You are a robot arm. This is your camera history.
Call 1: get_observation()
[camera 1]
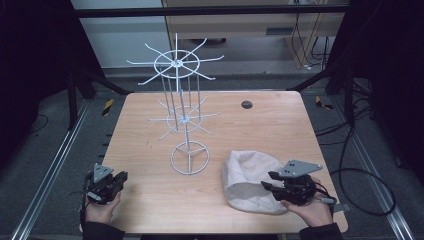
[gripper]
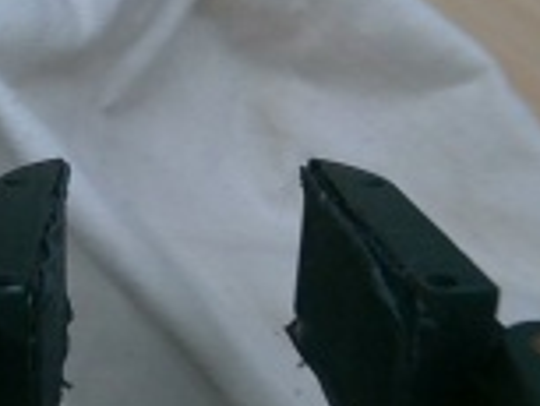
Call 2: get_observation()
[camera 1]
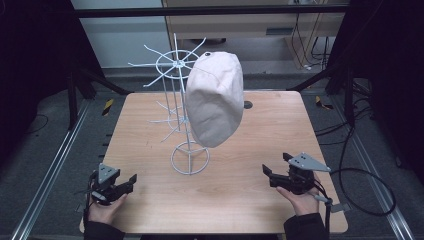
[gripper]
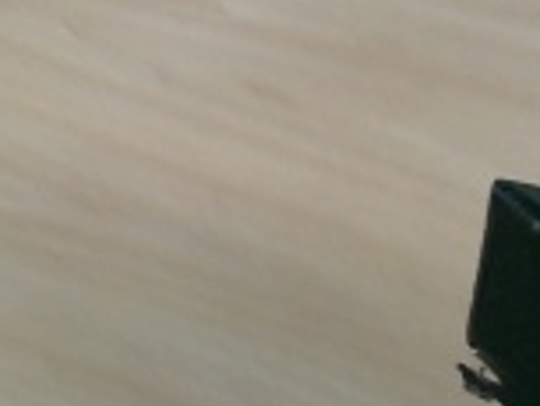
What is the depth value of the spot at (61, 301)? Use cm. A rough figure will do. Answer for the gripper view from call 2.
23 cm

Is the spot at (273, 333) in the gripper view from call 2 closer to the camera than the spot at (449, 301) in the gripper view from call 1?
nope

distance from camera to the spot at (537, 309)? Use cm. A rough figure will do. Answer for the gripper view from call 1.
24 cm

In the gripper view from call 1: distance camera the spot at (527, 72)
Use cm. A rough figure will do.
30 cm

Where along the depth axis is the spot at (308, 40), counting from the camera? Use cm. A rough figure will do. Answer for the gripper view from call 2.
35 cm

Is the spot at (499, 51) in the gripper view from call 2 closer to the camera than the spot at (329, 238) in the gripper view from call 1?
nope

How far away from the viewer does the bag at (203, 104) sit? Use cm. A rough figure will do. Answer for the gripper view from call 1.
25 cm

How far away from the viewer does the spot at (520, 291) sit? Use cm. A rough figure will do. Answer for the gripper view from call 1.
24 cm

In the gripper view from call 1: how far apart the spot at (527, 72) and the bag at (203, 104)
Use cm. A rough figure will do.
13 cm

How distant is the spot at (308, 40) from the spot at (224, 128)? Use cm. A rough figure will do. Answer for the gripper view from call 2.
7 cm

